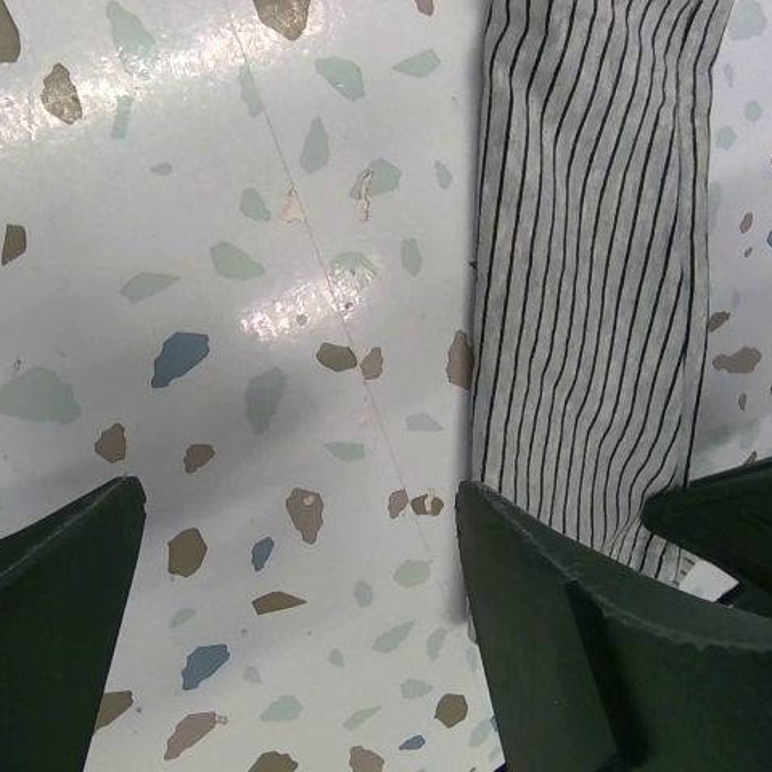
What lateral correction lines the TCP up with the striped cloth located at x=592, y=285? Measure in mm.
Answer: 102 millimetres right
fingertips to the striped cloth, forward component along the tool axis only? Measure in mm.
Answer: 97 millimetres
